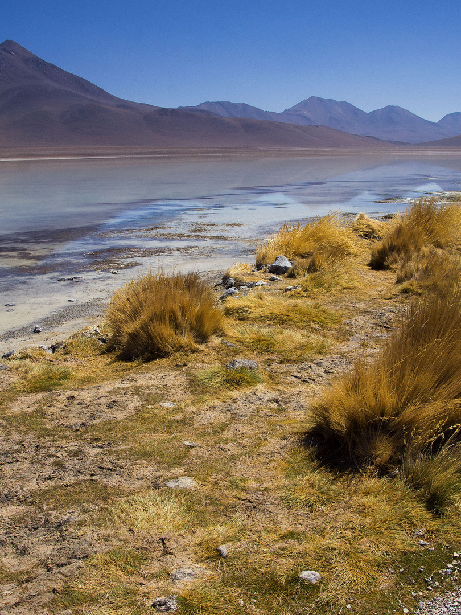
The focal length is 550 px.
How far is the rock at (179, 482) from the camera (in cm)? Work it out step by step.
Endpoints: (164, 483), (197, 483)
Physical size: about 16.0 cm
Apparent size = 197 - 164 = 33 px
Distance from the camera = focal length * physical size / apparent size = 550 * 16.0 / 33 = 266.7 cm
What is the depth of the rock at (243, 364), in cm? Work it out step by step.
Endpoints: (225, 366), (258, 366)
Physical size: about 24.7 cm
Apparent size = 258 - 225 = 33 px
Distance from the camera = focal length * physical size / apparent size = 550 * 24.7 / 33 = 411.7 cm
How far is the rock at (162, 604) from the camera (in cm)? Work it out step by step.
Endpoints: (151, 604), (177, 604)
Physical size: about 9.3 cm
Apparent size = 177 - 151 = 26 px
Distance from the camera = focal length * physical size / apparent size = 550 * 9.3 / 26 = 196.7 cm
